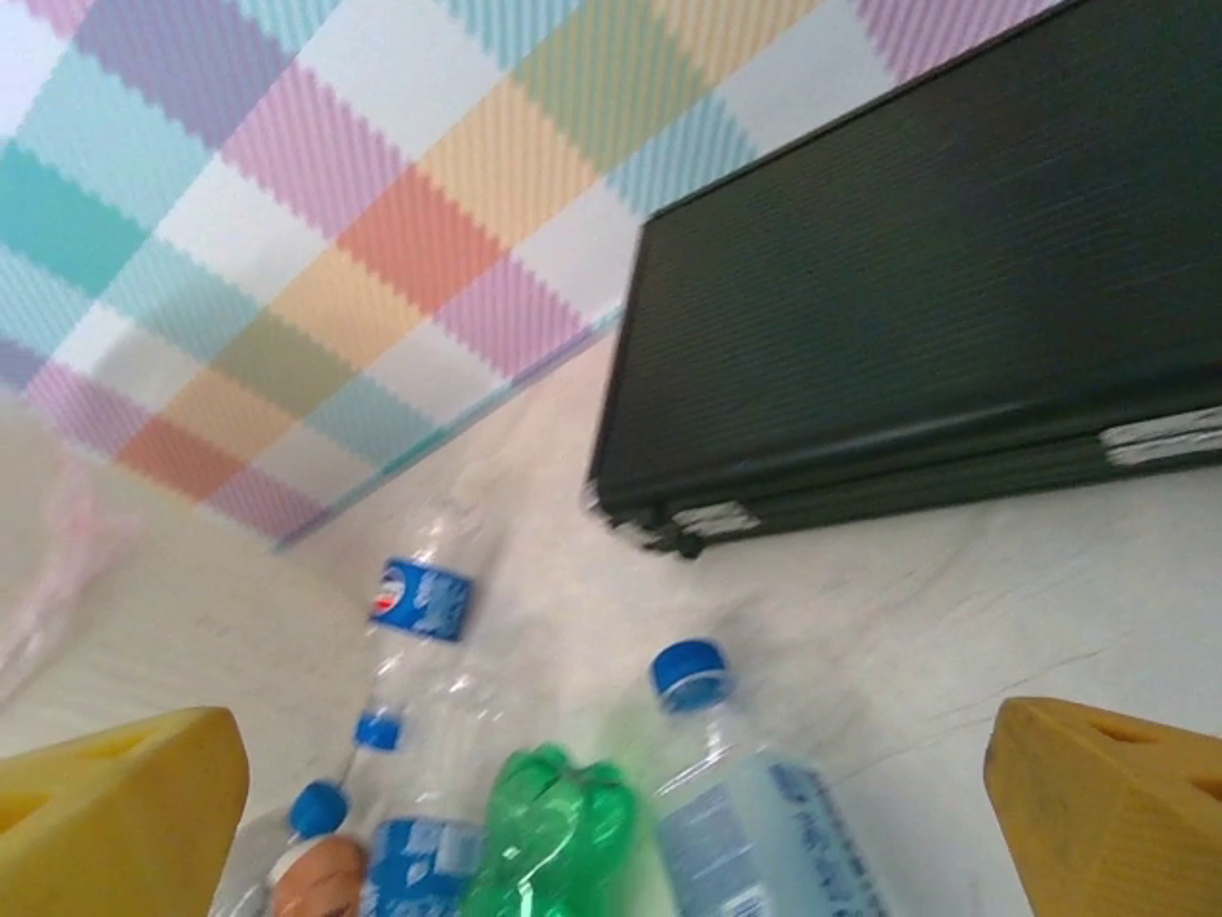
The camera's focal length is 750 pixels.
In reality, the blue cap at (690, 669) is 3.0 centimetres wide.
The Euclidean distance from the blue-capped bottle at (753, 835) to the blue cap at (690, 669) measures 7.6 centimetres.
